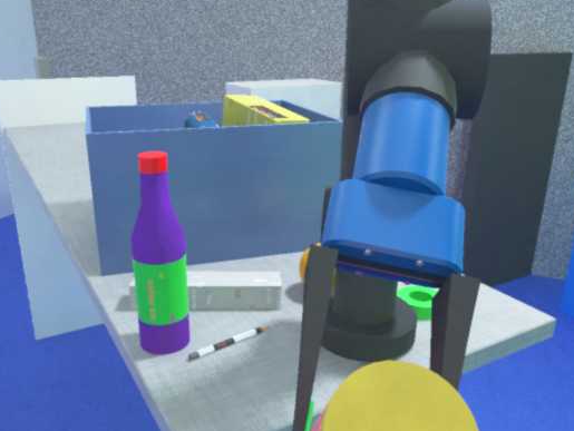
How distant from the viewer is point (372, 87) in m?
0.422

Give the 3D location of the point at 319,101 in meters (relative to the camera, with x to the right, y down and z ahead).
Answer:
(0.163, -0.576, 2.714)

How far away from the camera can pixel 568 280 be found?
8.565ft

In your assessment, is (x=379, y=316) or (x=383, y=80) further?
(x=379, y=316)

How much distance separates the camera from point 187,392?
551mm

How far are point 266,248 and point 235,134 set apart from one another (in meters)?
0.202

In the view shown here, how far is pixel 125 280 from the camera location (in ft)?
2.617

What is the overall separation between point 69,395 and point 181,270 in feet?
5.479

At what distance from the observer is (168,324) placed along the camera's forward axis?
0.604m

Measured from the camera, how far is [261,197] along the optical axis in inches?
33.76

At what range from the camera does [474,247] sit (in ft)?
9.001

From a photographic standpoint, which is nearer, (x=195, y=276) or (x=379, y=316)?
(x=379, y=316)

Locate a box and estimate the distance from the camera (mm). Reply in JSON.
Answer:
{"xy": [230, 291], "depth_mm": 709}

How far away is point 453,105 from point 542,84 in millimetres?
2554

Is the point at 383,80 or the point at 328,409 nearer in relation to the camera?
the point at 328,409

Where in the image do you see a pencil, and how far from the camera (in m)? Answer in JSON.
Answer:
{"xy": [226, 343], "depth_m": 0.630}

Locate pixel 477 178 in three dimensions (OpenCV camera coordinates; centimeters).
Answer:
(91.6, -17.6, 259.9)

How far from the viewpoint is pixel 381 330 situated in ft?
2.006

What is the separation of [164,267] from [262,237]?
12.43 inches
